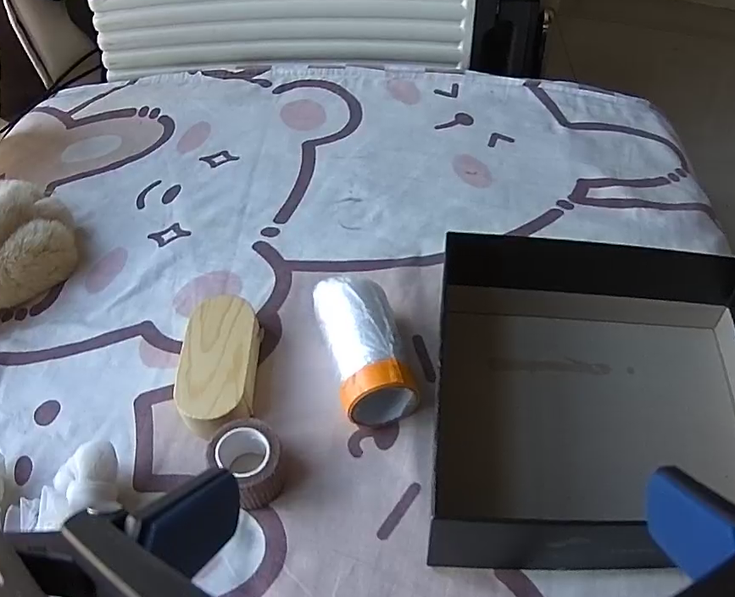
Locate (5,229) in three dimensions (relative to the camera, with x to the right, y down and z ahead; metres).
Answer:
(-0.278, -0.054, 0.423)

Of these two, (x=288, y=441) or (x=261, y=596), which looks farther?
(x=288, y=441)

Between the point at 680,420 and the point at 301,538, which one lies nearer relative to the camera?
the point at 301,538

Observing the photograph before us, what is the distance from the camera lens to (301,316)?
1.380 ft

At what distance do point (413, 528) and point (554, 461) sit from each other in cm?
9.0

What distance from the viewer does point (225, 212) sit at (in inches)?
19.59

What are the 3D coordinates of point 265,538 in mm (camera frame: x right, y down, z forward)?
(-57, 128, 320)

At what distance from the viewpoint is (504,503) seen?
0.32 metres

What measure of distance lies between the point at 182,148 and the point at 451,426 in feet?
1.23

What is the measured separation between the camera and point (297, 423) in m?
0.37

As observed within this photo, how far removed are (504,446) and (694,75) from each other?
39.33 inches

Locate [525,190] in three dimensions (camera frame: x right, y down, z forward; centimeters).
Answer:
(12.8, -9.0, 50.1)

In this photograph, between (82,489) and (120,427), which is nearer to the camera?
(82,489)

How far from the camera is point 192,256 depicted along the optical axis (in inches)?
18.27

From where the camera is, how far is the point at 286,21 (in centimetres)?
61.3

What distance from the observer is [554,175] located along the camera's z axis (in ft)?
1.69

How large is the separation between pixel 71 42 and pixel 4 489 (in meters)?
0.56

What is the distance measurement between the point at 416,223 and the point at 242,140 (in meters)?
0.20

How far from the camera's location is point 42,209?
1.500 ft

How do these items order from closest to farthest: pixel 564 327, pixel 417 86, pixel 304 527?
pixel 304 527
pixel 564 327
pixel 417 86

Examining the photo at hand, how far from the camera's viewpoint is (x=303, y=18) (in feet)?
2.00

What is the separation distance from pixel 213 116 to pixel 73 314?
0.26m

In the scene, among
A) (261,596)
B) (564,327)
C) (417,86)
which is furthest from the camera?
(417,86)
